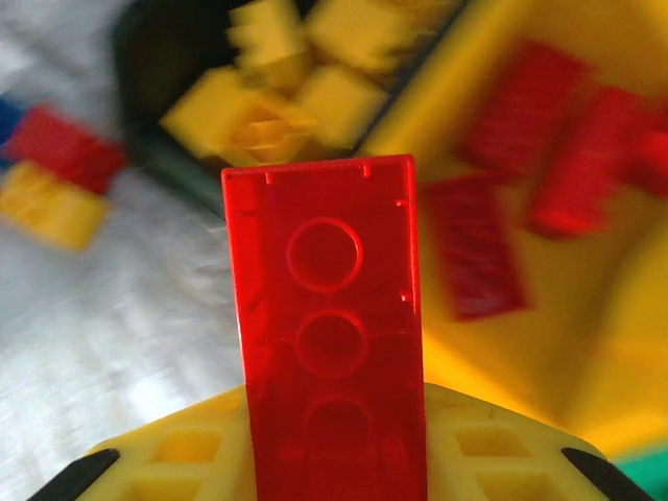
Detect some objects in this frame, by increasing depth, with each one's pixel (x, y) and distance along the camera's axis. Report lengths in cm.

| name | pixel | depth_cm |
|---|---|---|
| yellow toy brick | [269, 37] | 18.5 |
| yellow toy brick | [549, 360] | 18.6 |
| yellow toy brick | [342, 102] | 19.1 |
| yellow toy brick | [229, 121] | 19.4 |
| yellow toy brick | [372, 38] | 19.5 |
| yellow toy brick | [57, 213] | 22.1 |
| blue toy brick | [12, 114] | 23.3 |

